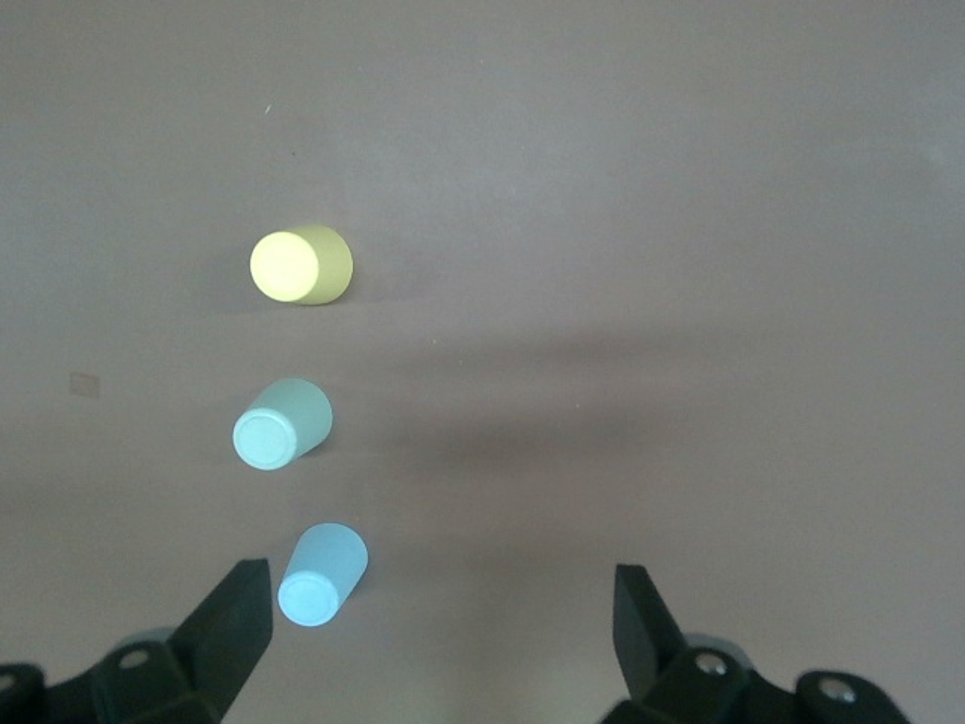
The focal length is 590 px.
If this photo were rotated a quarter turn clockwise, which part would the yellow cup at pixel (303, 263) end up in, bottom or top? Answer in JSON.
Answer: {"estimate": "top"}
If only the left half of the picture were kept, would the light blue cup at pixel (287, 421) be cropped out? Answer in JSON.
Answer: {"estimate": "no"}
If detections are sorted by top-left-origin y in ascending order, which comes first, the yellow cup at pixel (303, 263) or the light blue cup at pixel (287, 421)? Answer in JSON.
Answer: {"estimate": "the yellow cup"}
